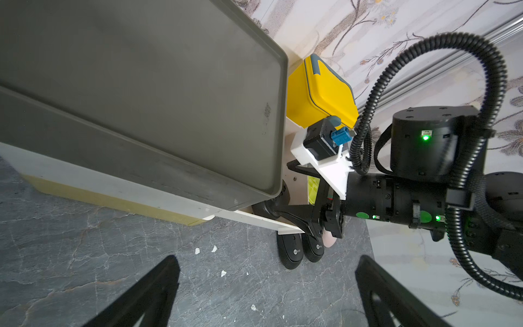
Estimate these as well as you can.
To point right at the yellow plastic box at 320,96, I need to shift 13.5 cm to the right and 2.0 cm up.
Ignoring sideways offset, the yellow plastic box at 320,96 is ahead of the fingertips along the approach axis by 40.7 cm.
